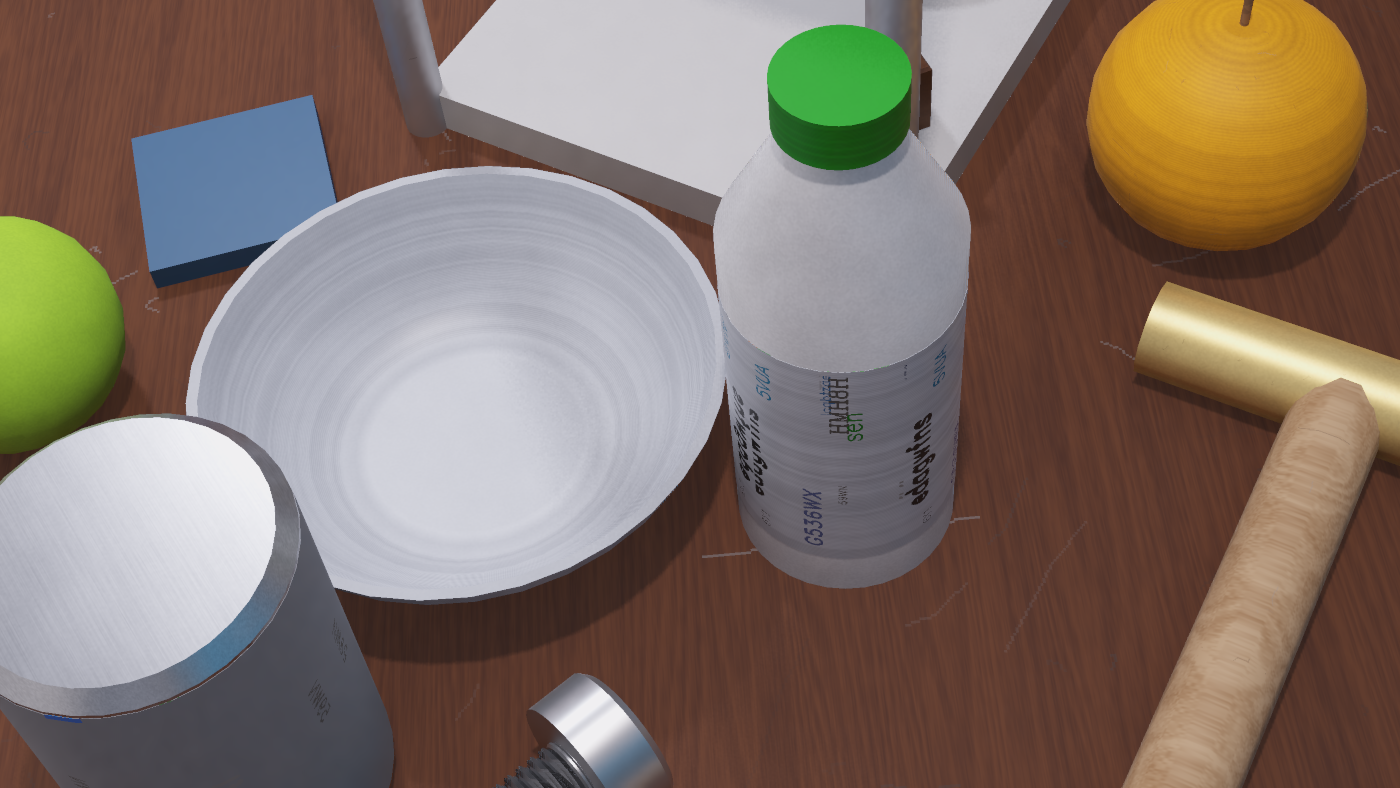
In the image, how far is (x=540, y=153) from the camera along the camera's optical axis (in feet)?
1.988

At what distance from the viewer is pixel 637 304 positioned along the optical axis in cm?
54.7

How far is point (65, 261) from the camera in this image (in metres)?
0.527

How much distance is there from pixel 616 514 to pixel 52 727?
0.548ft

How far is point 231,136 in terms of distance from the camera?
0.615 m

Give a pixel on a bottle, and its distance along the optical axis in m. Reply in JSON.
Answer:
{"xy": [843, 318], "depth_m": 0.420}

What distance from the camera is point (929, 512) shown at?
495 millimetres

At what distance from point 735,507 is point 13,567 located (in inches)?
7.81

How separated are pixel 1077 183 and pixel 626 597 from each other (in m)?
0.195

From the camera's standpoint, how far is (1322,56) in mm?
522

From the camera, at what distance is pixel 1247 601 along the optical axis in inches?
18.50

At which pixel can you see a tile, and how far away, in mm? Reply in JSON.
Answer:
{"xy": [229, 188], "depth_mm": 601}

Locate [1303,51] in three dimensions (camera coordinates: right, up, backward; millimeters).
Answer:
(162, 92, -520)

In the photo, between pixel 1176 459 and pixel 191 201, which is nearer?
pixel 1176 459

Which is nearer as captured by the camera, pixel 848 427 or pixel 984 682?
pixel 848 427

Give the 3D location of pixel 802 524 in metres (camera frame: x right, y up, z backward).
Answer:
(0.026, -0.033, -0.489)

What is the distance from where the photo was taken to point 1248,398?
0.519 m

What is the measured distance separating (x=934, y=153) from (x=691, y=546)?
0.484 ft

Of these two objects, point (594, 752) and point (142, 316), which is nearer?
point (594, 752)
